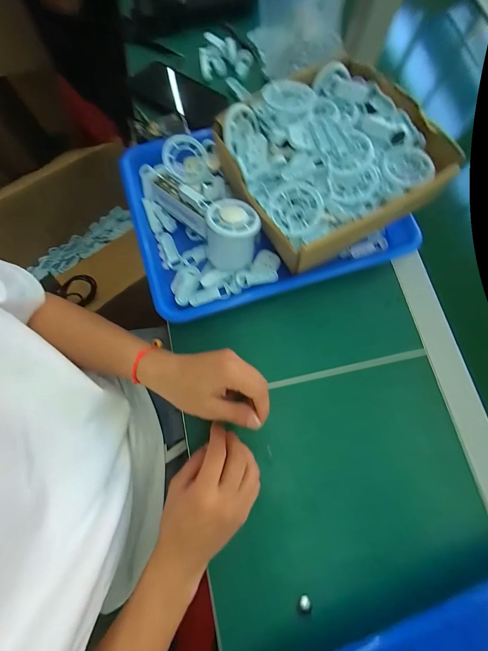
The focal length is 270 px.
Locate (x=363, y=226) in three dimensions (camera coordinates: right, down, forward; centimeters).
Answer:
(12.0, -9.8, 26.9)

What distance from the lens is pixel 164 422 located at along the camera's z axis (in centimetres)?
36.1

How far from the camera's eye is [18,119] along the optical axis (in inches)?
41.86

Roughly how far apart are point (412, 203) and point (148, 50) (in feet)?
1.607

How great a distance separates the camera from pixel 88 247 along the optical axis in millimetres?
792

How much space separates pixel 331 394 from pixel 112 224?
2.653ft

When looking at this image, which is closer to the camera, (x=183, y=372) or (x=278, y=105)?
(x=183, y=372)

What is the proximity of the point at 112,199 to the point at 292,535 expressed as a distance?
37.17 inches

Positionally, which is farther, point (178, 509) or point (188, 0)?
point (188, 0)

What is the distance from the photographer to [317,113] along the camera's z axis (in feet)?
1.001

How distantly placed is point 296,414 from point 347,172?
272 millimetres

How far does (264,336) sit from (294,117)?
0.264 metres

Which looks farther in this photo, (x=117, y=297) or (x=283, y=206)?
(x=117, y=297)

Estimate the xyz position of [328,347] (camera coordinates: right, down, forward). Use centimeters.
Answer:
(12.4, 3.2, 39.5)

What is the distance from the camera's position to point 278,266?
1.117ft

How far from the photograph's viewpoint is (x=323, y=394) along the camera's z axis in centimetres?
31.5

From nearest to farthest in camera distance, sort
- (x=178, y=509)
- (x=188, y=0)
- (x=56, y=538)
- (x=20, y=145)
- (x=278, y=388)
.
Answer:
(x=56, y=538)
(x=178, y=509)
(x=278, y=388)
(x=188, y=0)
(x=20, y=145)

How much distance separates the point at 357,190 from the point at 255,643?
460 millimetres

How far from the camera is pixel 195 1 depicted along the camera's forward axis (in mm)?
434

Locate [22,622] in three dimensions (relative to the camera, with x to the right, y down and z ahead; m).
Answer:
(-0.134, 0.180, 0.163)

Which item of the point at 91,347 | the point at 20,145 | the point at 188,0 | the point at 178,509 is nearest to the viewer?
the point at 178,509

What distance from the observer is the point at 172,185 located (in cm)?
32.4

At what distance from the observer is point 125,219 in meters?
0.816
